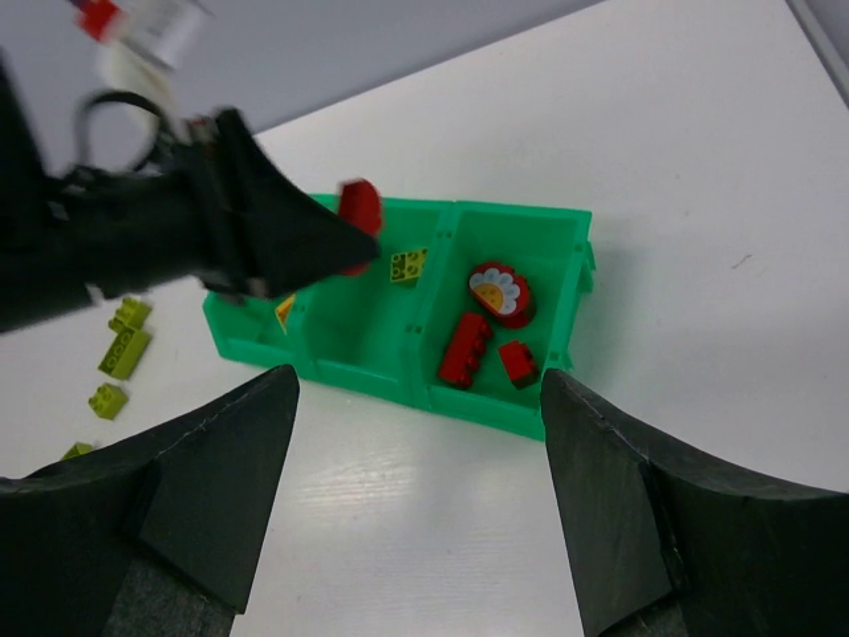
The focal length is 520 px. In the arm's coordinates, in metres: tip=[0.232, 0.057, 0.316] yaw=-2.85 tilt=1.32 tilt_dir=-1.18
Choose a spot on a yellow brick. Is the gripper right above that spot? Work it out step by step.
Yellow brick: at (409, 266)
Spot straight below the gripper: (581, 491)
Gap right in the picture ≈ -0.139 m
Gap up in the picture ≈ 0.214 m
Picture right, in the arm's axes = (cos(yaw), sin(yaw)) = (cos(-2.85), sin(-2.85)) = (-0.958, -0.287)
Picture up, in the arm's axes = (-sin(yaw), cos(yaw)) = (0.287, -0.958)
Move = gap right × picture right + gap up × picture up = -0.139 × (-0.958, -0.287) + 0.214 × (0.287, -0.958) = (0.195, -0.165) m
New position = tip + move = (0.232, 0.057) + (0.195, -0.165) = (0.427, -0.108) m
Length of the move = √(0.195² + (-0.165)²) = 0.255 m
Lined up (within 0.02 m)? 0.255 ≥ 0.02, so no
